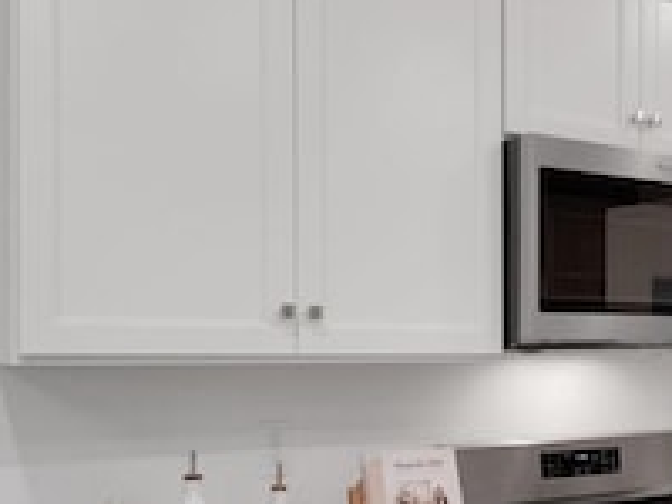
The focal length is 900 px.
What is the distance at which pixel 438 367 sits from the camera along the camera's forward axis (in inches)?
82.6

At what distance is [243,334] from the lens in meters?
1.60

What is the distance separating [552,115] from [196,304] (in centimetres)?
85

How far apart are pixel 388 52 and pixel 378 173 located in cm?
23

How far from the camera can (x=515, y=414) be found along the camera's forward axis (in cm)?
217

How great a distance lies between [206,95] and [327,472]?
2.75 ft

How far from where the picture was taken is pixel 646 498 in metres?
2.20

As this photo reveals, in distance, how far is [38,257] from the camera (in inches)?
58.7

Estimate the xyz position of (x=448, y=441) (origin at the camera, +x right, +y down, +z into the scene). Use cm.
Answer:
(27, 45, 208)

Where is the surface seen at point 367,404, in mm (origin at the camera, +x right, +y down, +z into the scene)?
(81, 348, 2014)

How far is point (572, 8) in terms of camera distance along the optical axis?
1960 millimetres

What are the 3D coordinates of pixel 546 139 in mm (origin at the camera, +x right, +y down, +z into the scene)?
(433, -223, 1821)

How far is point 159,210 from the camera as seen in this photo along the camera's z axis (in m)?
1.57

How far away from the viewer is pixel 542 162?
1.81 m

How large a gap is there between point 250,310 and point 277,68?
43cm

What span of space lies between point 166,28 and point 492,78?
0.64 m

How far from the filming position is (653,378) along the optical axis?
2.39m
